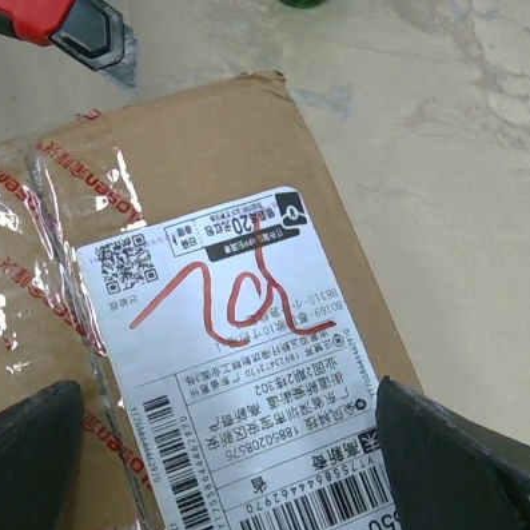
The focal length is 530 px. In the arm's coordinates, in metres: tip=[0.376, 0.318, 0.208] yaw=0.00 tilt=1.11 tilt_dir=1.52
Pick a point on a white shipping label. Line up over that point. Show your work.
White shipping label: pixel (228, 334)
Where the gripper would land: (222, 394)
Error right in the picture: about 0.002 m
Error up in the picture: about 0.018 m
Picture right, in the arm's axes = (cos(yaw), sin(yaw)) = (cos(0.00), sin(0.00)) = (1.000, 0.000)
Picture up, in the arm's axes = (-sin(yaw), cos(yaw)) = (0.000, 1.000)
Move = error right * picture right + error up * picture up = 0.002 * (1.000, 0.000) + 0.018 * (0.000, 1.000) = (0.002, 0.018) m
Goal = tip + move = (0.376, 0.318) + (0.002, 0.018) = (0.378, 0.336) m
Distance to move = sqrt(0.002^2 + 0.018^2) = 0.018 m
Lined up before moving (within 0.02 m)? 0.018 < 0.02, so yes
